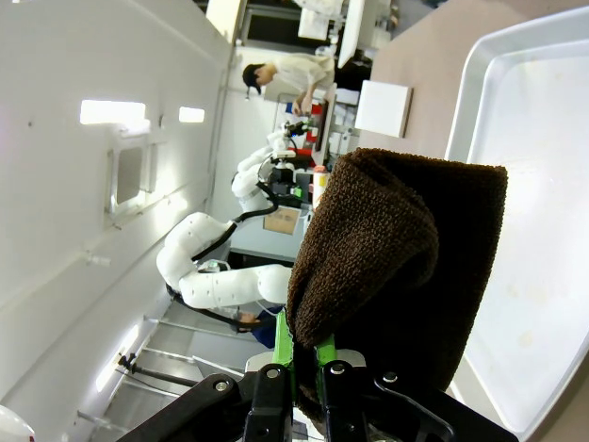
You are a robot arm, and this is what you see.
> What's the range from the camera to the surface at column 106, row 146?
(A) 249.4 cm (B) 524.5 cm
(A)
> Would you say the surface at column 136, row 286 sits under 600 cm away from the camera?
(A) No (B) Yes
(B)
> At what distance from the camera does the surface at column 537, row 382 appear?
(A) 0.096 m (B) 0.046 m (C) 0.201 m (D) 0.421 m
(C)
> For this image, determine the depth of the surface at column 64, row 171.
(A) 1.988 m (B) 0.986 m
(A)
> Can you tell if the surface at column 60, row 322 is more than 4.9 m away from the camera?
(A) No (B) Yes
(A)
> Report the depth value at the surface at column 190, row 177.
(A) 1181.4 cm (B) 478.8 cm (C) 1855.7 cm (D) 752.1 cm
(B)
